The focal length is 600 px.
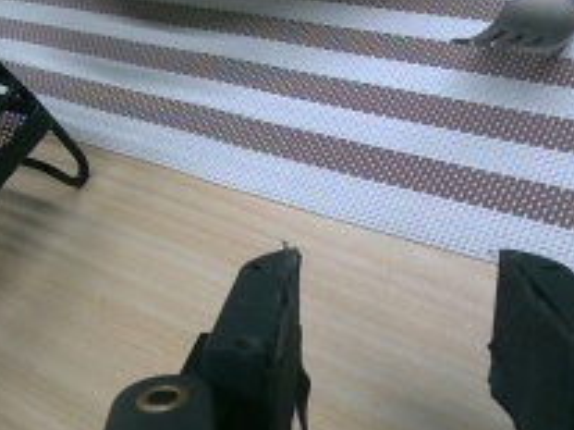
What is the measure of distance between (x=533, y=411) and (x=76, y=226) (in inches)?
5.96

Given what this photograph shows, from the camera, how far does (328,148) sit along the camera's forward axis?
17.7 centimetres

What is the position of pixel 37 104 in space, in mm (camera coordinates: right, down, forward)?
(-69, -31, 178)

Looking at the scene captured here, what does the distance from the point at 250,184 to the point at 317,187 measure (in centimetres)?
2.1

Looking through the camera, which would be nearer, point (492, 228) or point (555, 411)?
point (555, 411)

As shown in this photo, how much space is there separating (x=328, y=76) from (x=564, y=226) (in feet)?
0.296

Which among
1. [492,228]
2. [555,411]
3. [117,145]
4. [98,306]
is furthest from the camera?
[117,145]

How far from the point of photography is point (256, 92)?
201 millimetres

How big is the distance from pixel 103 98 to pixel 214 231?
8.3cm

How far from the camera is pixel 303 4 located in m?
0.222

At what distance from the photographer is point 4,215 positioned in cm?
20.5

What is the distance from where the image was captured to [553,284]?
80mm

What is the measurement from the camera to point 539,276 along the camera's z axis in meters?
0.083

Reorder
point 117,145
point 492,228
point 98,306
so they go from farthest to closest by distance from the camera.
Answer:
point 117,145
point 98,306
point 492,228

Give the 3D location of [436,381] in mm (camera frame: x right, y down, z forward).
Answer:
(33, 36, 127)

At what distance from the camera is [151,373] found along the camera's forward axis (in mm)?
152

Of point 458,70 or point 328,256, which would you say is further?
point 458,70

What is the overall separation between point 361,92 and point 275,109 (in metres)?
0.028

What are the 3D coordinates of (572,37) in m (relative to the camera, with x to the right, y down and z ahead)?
(0.084, -0.052, 0.172)

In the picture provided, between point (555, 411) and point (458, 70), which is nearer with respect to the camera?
point (555, 411)

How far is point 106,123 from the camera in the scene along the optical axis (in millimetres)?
216

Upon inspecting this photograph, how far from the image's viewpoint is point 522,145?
0.511 feet

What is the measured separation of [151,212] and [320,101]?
6.1 cm
